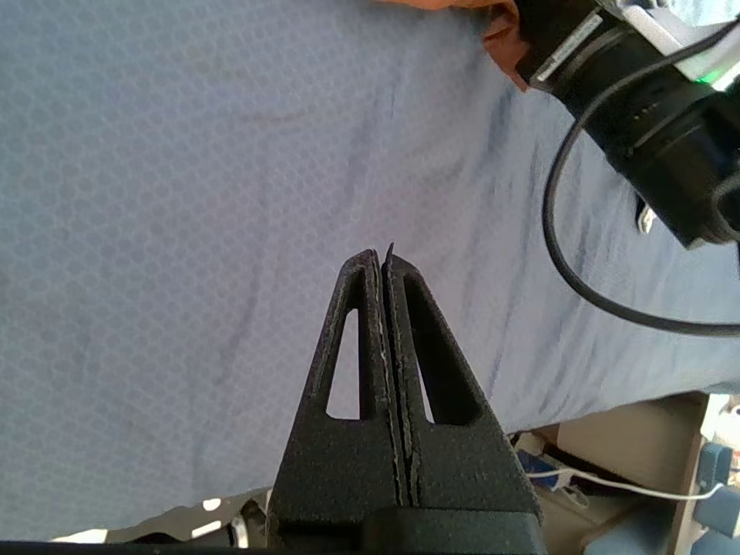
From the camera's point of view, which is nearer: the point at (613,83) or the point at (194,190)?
The point at (194,190).

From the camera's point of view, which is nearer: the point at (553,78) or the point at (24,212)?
The point at (24,212).

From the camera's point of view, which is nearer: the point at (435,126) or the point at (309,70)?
The point at (309,70).

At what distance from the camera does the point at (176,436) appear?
26.5 cm.

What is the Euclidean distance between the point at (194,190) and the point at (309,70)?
9.1 cm.

